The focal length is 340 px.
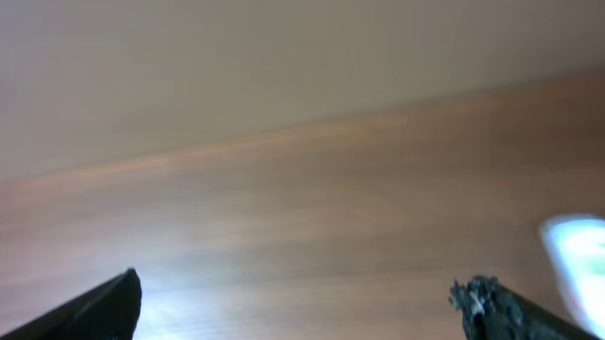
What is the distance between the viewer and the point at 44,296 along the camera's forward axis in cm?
48.0

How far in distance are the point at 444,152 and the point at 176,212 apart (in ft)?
1.275

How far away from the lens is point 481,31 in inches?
15.21

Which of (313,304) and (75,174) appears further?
(75,174)

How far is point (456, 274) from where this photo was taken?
1.200 ft

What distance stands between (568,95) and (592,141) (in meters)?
0.076

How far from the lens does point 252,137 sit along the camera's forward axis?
538 millimetres

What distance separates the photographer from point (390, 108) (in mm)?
494

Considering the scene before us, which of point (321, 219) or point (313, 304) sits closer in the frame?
point (313, 304)

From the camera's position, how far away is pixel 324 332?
36.7 cm

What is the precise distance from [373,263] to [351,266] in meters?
0.026

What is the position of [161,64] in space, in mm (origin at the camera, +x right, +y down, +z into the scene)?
(-174, -131, 416)

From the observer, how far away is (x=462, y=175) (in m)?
0.424

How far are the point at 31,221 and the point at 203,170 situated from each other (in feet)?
1.025

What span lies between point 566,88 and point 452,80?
15.8cm

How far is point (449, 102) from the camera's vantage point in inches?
19.08

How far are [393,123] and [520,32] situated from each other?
185 millimetres

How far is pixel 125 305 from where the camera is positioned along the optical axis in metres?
0.087

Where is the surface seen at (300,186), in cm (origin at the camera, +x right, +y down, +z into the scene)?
(-0.3, 2.3, 47.4)

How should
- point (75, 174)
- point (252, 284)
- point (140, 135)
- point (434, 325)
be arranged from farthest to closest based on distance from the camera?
point (75, 174)
point (140, 135)
point (252, 284)
point (434, 325)

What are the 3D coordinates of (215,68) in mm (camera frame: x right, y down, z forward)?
(-109, -128, 424)

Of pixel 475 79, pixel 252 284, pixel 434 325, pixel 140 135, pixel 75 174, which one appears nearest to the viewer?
pixel 434 325
